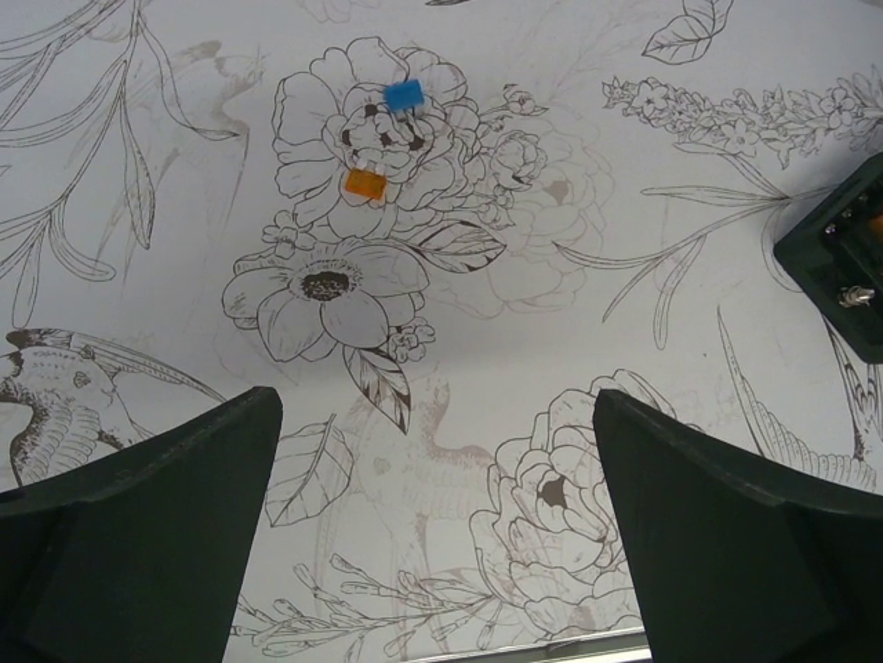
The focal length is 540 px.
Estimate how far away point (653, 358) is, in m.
0.28
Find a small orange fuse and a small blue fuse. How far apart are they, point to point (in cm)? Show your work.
Small orange fuse: at (363, 183), depth ≈ 27.2 cm
Small blue fuse: at (403, 97), depth ≈ 27.5 cm
Difference across the image ≈ 4.9 cm
Depth difference = 27.5 - 27.2 = 0.3 cm
Straight-line distance = √(difference across the image² + depth difference²) = √(4.9² + 0.3²) = 4.9 cm
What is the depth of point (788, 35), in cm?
29.7
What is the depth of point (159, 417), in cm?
25.8
